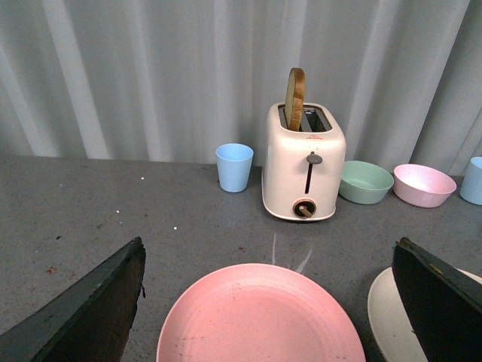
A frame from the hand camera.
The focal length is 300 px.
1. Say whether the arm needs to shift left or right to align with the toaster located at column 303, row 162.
Pretty sure it's right.
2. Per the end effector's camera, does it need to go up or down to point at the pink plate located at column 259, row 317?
Nudge it down.
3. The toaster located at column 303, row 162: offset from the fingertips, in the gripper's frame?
You'd move 0.092 m to the right, 0.141 m down and 0.360 m forward.
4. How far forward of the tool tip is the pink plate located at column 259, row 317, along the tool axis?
0.176 m from the fingertips.
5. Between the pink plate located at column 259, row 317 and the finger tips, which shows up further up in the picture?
The finger tips are further up in the picture.
